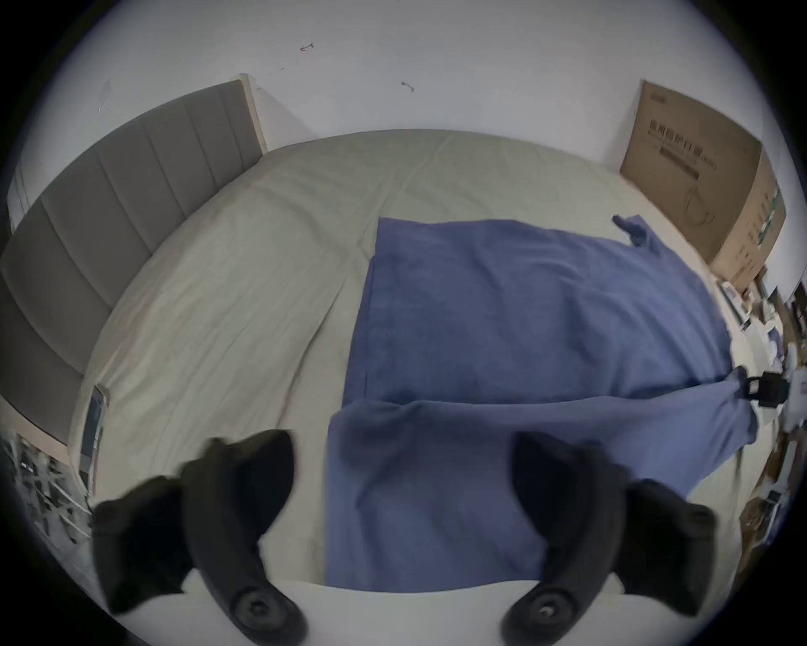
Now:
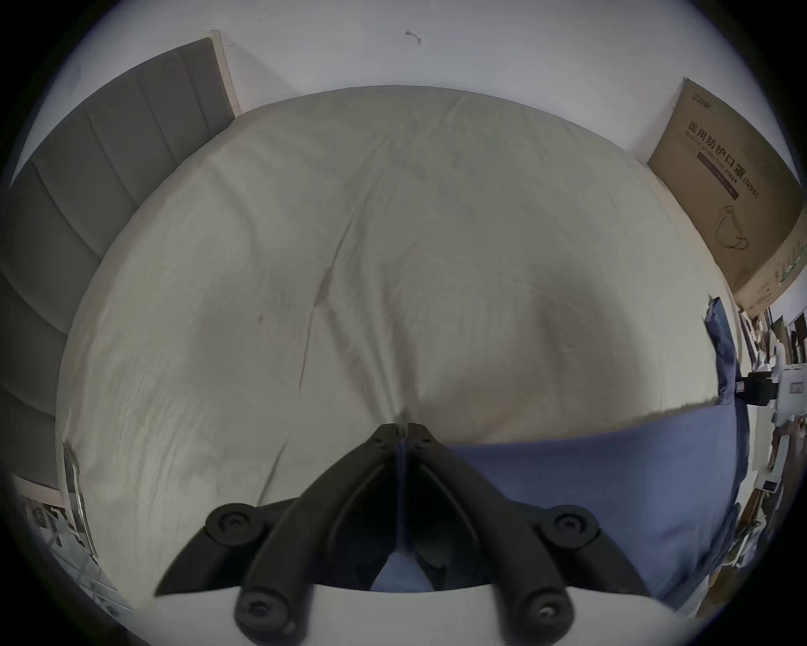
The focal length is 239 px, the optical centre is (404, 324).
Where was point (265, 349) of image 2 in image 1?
[326, 272]
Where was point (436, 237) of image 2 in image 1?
[422, 222]
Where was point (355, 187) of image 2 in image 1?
[374, 200]
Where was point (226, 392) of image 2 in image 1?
[298, 293]
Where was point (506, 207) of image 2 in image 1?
[468, 206]
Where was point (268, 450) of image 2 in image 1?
[324, 316]
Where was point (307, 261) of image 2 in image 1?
[349, 235]
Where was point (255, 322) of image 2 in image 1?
[319, 261]
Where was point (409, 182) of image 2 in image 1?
[407, 197]
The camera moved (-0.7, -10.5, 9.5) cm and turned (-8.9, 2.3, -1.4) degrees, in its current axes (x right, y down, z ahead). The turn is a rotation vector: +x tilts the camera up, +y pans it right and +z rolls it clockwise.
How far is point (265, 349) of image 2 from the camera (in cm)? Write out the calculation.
In image 1: (326, 272)
Lens distortion: too large to triangulate
Estimated depth ≈ 12.2 cm
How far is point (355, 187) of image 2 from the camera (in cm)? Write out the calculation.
In image 1: (374, 200)
Lens distortion: too large to triangulate
Estimated depth ≈ 18.6 cm
